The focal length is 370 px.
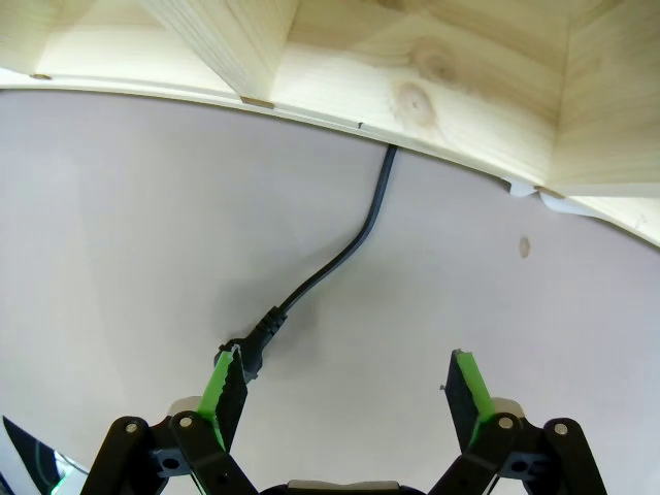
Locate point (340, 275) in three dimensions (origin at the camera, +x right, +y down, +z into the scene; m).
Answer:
(0.007, 0.015, 0.275)

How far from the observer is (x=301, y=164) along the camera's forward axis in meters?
0.27

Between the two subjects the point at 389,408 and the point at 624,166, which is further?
the point at 389,408

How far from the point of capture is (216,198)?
272 mm

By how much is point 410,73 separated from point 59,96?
0.32 metres

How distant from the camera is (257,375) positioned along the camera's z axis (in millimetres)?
260

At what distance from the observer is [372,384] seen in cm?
28.6

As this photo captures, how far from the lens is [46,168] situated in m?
0.28

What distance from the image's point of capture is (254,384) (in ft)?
0.95

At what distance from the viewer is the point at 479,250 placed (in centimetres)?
26.8

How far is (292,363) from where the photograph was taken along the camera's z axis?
28.6 centimetres

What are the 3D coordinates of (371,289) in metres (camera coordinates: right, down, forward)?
(0.030, 0.025, 0.276)

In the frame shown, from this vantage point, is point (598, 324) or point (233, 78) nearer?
point (233, 78)

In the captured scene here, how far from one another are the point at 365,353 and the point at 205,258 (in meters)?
0.14

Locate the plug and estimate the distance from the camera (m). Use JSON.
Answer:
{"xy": [256, 343], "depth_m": 0.252}

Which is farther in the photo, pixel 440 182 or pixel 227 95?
pixel 440 182

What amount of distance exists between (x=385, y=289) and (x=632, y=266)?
0.780 ft

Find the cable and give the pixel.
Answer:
(351, 248)

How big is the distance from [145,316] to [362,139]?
8.90 inches
